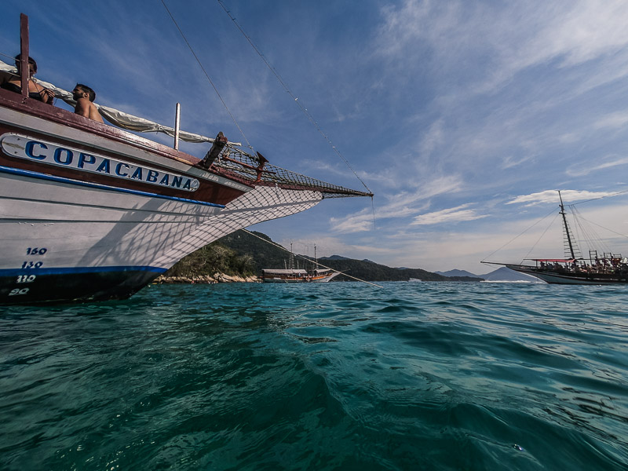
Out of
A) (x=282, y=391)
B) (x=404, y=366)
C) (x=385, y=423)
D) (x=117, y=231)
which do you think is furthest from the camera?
(x=117, y=231)

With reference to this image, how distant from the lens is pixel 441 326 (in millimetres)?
4496

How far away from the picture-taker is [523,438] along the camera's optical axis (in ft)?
4.75

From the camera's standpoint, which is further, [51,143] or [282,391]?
[51,143]

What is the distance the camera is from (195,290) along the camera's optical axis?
708 inches

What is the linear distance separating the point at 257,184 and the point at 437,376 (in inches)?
283

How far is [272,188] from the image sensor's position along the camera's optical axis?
867 cm

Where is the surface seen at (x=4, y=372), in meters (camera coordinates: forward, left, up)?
(2.24, 2.92, -1.29)

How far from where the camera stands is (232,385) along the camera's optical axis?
203 centimetres

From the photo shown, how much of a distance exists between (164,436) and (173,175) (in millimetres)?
6075

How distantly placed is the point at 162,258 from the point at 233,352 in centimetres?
549

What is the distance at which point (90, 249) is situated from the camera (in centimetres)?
548

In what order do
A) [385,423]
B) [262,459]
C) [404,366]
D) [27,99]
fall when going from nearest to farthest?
[262,459], [385,423], [404,366], [27,99]

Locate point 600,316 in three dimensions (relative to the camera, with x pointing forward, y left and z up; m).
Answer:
(5.93, -7.14, -2.02)

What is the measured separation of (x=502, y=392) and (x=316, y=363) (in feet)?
5.49

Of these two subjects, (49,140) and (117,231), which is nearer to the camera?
(49,140)

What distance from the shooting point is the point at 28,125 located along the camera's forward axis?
14.0ft

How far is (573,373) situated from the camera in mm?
2543

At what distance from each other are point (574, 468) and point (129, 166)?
7.48m

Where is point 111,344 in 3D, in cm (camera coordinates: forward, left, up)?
(310, 264, -141)

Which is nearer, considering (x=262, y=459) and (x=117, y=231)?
(x=262, y=459)

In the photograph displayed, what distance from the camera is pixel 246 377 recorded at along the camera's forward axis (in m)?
2.19

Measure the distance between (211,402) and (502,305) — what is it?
963 cm
